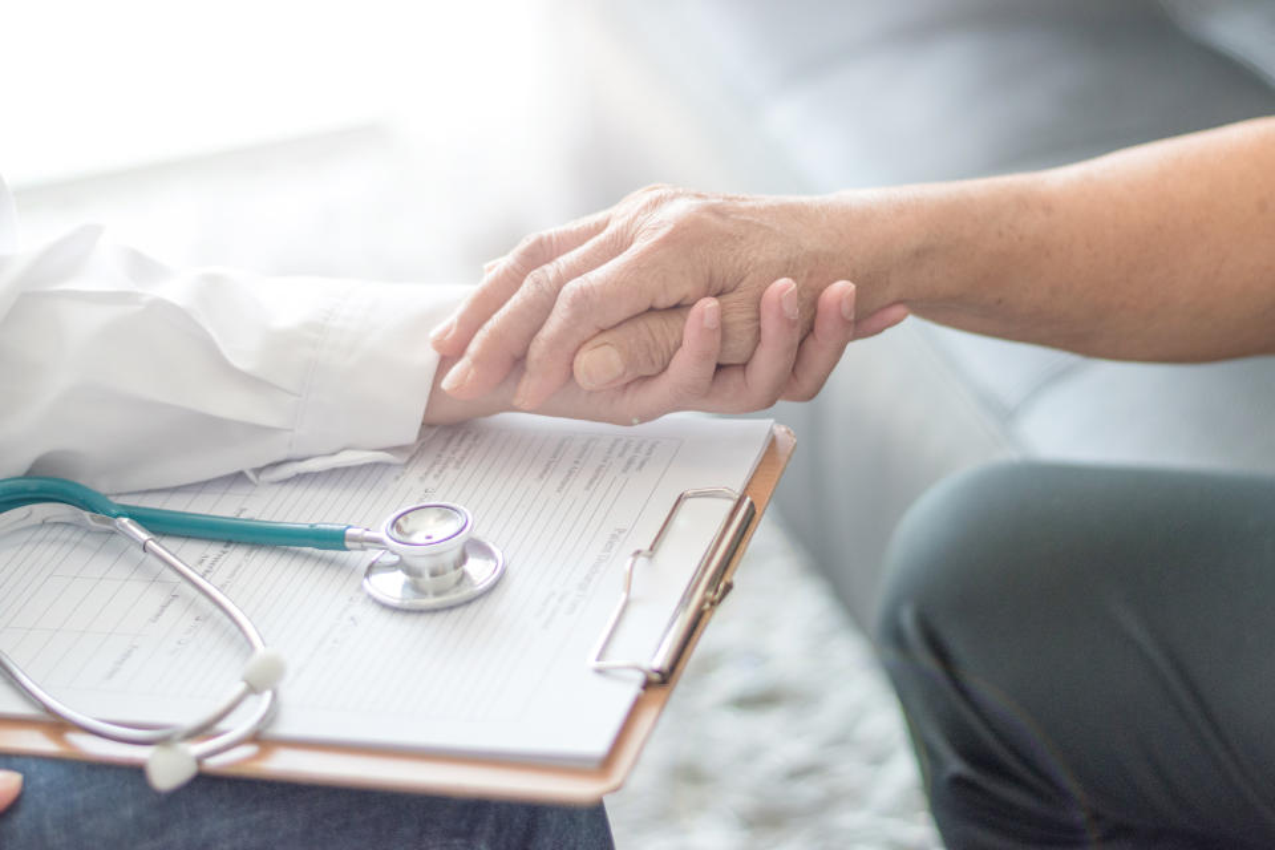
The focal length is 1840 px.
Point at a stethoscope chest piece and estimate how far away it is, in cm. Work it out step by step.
Location: (432, 559)
Edges: (364, 573), (498, 550)
Apparent size = sqrt((498 - 364)^2 + (573 - 550)^2) = 136 px
Actual size: about 5.3 cm
Distance = focal length * actual size / apparent size = 1840 * 5.3 / 136 = 71.7 cm
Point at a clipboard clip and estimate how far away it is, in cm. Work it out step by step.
Location: (691, 596)
Edges: (628, 670), (741, 493)
Apparent size = sqrt((741 - 628)^2 + (670 - 493)^2) = 210 px
Actual size: about 8.0 cm
Distance = focal length * actual size / apparent size = 1840 * 8.0 / 210 = 70.1 cm
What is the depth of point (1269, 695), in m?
0.81
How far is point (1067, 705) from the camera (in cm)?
86.1
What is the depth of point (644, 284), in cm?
82.1
